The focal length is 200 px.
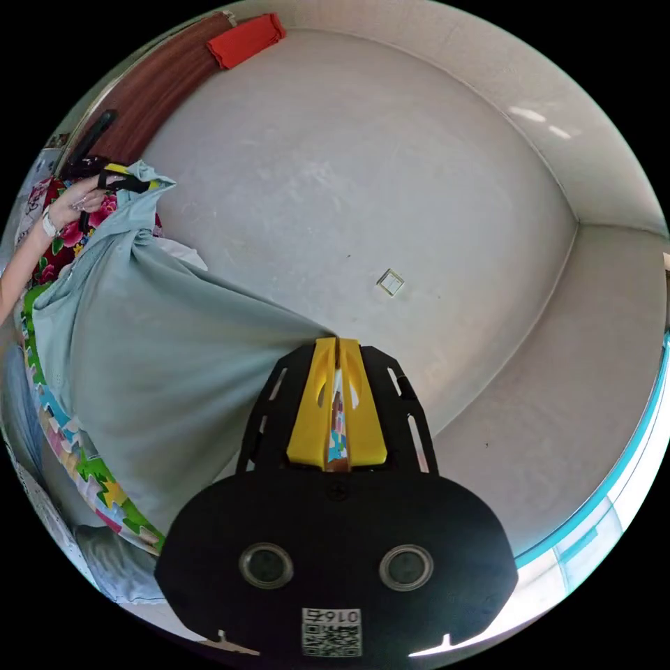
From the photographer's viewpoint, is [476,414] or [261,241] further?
[476,414]

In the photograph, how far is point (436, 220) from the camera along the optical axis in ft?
3.459

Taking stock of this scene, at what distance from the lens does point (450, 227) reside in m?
1.065

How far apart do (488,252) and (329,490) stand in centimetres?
167.4

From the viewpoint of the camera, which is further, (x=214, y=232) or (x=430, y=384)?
(x=430, y=384)

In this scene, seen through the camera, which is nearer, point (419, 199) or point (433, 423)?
point (419, 199)

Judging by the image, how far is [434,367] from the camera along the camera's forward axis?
1.441 meters

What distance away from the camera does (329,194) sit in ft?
3.356

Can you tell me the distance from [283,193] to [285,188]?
0.132ft

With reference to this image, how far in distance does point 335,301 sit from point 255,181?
992 mm

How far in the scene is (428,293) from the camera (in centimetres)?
123.6

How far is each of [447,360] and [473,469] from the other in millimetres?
979

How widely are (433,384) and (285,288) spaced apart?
54.18 inches

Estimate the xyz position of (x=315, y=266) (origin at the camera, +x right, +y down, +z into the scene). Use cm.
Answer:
(-13.7, -46.9, 118.8)

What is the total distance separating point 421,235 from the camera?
110.0 cm

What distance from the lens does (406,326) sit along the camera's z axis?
1324 millimetres

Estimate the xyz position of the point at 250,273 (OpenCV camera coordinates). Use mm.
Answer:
(-579, -445, 1199)

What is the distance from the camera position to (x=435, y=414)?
1.629 m

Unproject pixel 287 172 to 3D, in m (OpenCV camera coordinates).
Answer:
(-0.316, -1.068, 0.962)

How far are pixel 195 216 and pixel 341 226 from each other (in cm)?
107.4

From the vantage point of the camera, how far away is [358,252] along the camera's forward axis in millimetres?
1155
